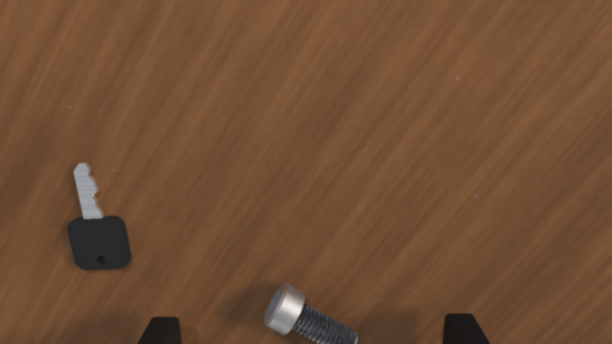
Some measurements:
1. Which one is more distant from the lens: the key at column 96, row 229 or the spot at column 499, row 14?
the key at column 96, row 229
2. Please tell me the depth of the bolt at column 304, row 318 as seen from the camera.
17.0 centimetres
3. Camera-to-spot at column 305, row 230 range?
17.3 centimetres
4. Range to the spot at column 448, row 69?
15.4 centimetres
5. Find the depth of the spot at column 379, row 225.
17.2 centimetres
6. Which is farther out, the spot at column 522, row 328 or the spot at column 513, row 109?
the spot at column 522, row 328
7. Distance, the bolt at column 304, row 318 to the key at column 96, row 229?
9.2 centimetres
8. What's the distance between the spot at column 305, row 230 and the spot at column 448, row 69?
8.3 centimetres
